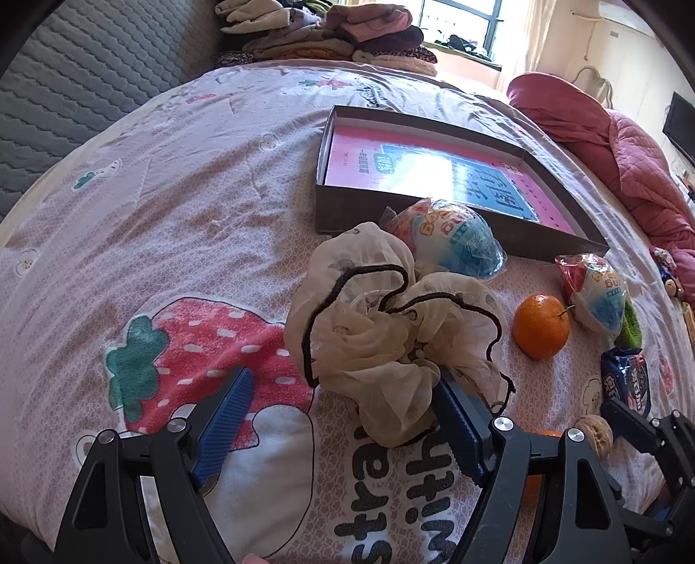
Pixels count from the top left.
Query: For this image, is the camera closer to point (531, 292) or not, when compared with point (453, 421)? (yes/no)
Result: no
Query: What distance separates point (427, 421) from the camera? Report lengths in m. Number only.
Result: 0.099
Query: is point (412, 193) more distant from the lens than point (280, 526)
(yes/no)
Result: yes
